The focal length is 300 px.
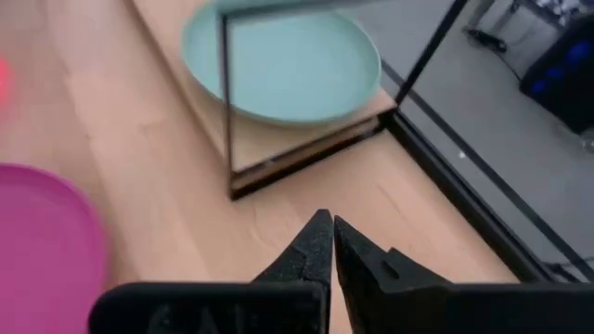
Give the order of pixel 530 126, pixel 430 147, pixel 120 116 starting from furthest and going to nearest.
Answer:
pixel 530 126, pixel 430 147, pixel 120 116

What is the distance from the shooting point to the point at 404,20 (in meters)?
2.05

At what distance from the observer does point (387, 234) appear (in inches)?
11.41

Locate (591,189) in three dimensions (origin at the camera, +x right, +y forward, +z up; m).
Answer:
(1.610, 1.626, -0.116)

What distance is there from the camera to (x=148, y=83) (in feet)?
1.09

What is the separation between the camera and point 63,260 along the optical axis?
0.730 feet

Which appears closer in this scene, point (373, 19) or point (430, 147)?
point (430, 147)

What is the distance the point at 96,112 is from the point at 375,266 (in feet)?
1.09

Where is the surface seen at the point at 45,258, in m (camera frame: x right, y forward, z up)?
(-0.188, 0.222, -0.067)

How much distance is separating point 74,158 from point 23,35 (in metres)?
0.19

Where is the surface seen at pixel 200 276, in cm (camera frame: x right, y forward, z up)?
(-7.9, 24.1, -8.7)

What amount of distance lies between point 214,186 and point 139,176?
0.226ft

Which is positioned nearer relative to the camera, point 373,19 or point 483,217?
point 483,217

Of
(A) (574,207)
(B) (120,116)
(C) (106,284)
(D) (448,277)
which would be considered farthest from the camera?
(A) (574,207)

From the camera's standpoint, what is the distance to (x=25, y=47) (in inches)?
12.94

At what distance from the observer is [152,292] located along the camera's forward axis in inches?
1.40

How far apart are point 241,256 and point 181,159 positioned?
0.11 meters

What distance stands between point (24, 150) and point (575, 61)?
237.8cm

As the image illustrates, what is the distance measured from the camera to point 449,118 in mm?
1718

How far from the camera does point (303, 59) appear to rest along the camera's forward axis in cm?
32.8

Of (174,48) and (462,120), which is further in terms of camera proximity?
(462,120)

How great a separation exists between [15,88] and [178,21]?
0.577 ft

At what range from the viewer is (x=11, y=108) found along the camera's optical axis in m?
0.29
